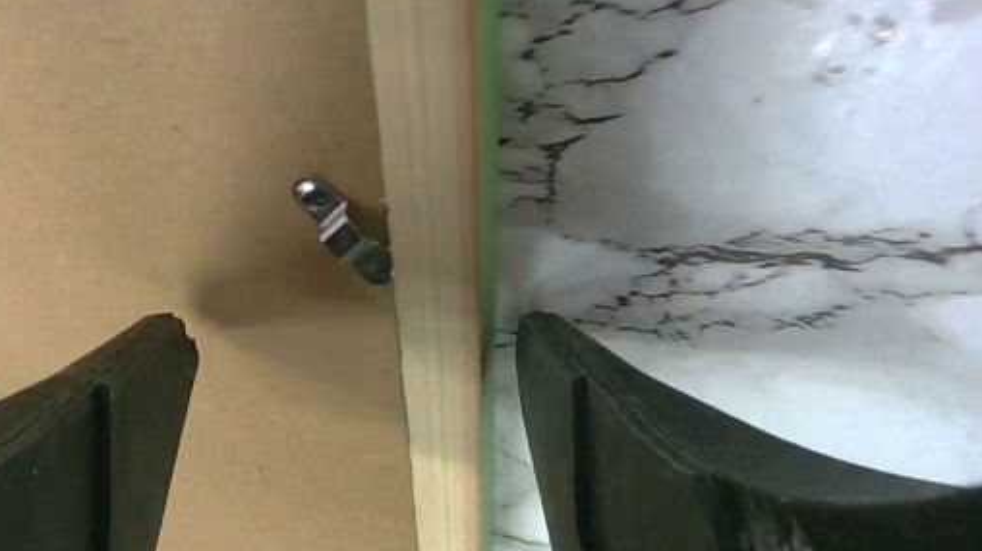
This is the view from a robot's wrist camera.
Prompt: How far into the scene is the turn clip seen at <345, 232>, counting from the camera?
Response: ~12.9 cm

